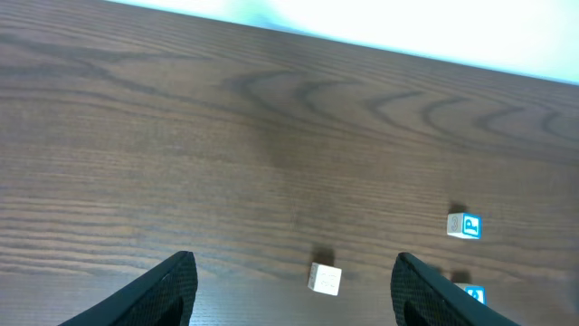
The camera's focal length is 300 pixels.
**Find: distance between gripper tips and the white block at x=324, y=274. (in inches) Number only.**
10.8

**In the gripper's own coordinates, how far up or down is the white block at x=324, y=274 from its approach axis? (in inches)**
7.8 down

